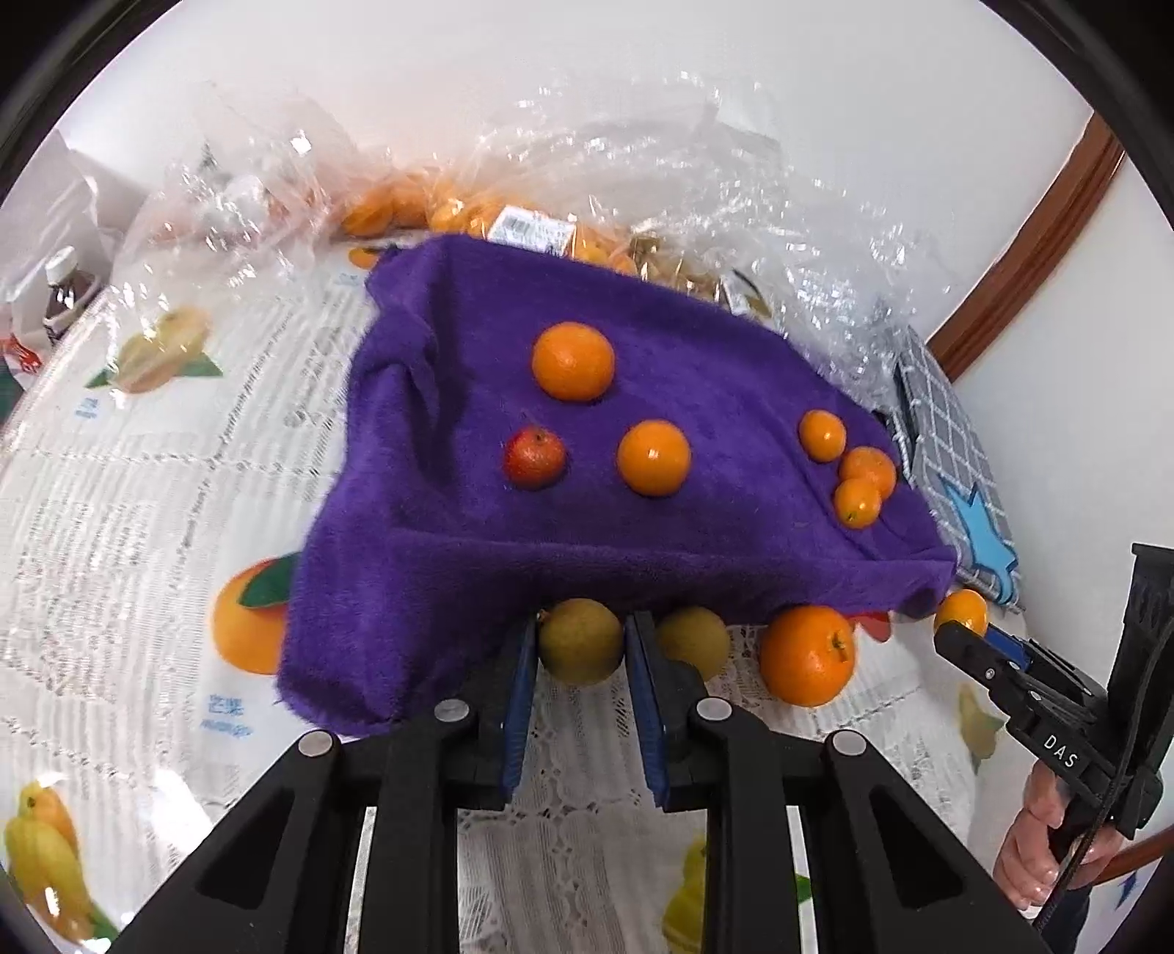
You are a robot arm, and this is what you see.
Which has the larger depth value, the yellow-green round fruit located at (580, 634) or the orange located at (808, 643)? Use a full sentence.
Of the two, the yellow-green round fruit located at (580, 634) and the orange located at (808, 643), the farther is the orange.

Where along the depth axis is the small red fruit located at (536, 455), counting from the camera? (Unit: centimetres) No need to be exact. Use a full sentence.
The z-distance from the camera to the small red fruit located at (536, 455) is 17 centimetres.

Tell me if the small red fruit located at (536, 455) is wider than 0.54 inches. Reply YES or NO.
YES

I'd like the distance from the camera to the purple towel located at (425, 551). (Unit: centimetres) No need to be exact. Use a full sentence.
The purple towel located at (425, 551) has a depth from the camera of 11 centimetres.

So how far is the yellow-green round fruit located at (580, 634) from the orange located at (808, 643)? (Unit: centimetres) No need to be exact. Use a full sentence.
The real-world distance between the yellow-green round fruit located at (580, 634) and the orange located at (808, 643) is approximately 9 centimetres.

